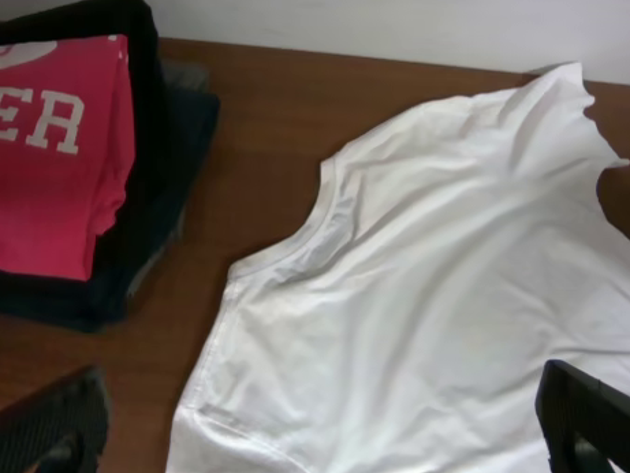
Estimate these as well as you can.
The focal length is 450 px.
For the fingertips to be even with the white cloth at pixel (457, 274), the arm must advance 0.313m.
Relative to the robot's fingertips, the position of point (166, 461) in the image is lower.
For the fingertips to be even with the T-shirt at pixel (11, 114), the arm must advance 0.297m.
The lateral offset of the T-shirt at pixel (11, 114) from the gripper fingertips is 0.262m to the left.
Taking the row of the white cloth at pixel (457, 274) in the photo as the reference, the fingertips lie below it.
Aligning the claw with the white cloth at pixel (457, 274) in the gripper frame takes 0.130m to the right and 0.165m down.
